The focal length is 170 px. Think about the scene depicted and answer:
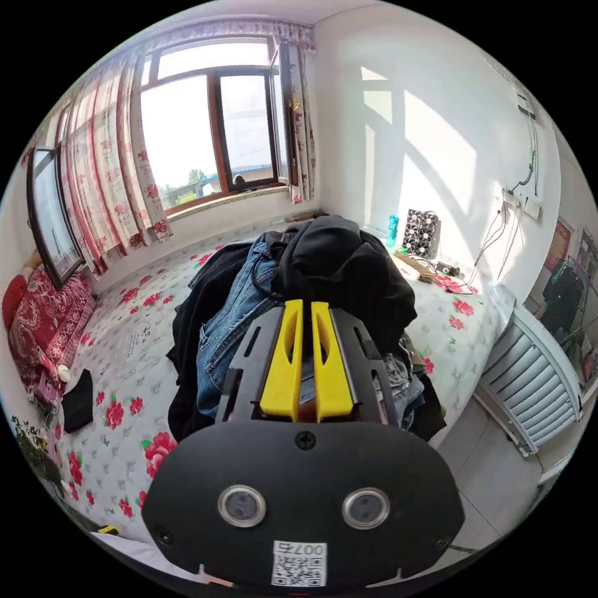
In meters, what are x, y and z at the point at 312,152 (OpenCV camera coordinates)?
(0.144, -1.608, 1.535)

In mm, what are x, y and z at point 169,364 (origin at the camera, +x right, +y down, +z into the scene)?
(-688, 337, 736)

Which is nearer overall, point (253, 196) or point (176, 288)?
point (176, 288)

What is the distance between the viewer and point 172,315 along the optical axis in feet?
3.323

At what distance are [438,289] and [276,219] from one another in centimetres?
187.1

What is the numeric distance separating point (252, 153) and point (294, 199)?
2.583 feet

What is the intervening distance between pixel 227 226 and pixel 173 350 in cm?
155.5

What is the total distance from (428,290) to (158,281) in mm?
2306

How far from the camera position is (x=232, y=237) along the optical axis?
6.176 feet

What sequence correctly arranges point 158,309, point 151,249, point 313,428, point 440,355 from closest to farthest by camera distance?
point 313,428 → point 440,355 → point 158,309 → point 151,249

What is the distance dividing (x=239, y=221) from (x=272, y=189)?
532 mm

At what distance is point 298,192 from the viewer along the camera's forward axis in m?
1.799

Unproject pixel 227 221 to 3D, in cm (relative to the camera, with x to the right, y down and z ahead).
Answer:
(-82.7, -89.5, 182.1)

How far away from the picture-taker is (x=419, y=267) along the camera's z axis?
115.3 cm

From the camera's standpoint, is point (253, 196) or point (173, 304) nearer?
point (173, 304)

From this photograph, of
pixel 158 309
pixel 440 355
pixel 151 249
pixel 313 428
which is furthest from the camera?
pixel 151 249

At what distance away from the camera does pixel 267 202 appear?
1.873 m

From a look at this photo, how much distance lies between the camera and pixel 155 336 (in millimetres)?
885

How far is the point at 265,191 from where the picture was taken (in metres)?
1.773

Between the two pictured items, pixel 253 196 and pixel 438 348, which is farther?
pixel 253 196

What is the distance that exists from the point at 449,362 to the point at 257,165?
255.3 centimetres

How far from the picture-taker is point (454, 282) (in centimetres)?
107.1

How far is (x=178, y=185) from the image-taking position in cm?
144.4
